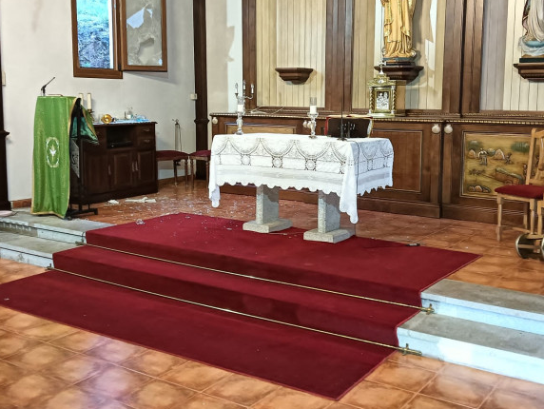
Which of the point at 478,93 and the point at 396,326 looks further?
the point at 478,93

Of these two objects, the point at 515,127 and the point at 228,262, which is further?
the point at 515,127

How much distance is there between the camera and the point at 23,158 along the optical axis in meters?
6.78

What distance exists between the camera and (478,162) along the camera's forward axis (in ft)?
20.6

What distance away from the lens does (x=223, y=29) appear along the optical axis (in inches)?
336

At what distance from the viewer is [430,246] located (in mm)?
5273

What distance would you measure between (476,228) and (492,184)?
1.61 feet

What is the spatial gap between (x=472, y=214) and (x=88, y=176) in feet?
12.9

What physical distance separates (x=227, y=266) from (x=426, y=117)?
2881mm

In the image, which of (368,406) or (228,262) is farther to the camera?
(228,262)

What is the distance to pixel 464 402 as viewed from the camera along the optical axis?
3.18m

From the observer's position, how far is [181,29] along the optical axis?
333 inches

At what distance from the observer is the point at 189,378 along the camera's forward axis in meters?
3.47

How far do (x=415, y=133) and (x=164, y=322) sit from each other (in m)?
3.46

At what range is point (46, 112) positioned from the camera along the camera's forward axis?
6.22 metres

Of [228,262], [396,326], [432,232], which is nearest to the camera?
[396,326]

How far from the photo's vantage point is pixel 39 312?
448 centimetres

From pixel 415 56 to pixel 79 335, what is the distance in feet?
15.0

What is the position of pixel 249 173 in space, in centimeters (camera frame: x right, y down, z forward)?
(-18, -25, 527)

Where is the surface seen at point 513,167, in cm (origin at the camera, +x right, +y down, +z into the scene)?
(221, -34, 610)

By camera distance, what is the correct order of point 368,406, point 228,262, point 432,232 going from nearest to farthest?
point 368,406 < point 228,262 < point 432,232

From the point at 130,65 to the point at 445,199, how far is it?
3.93 m

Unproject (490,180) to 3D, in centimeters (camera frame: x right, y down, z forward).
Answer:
(205, -23, 625)
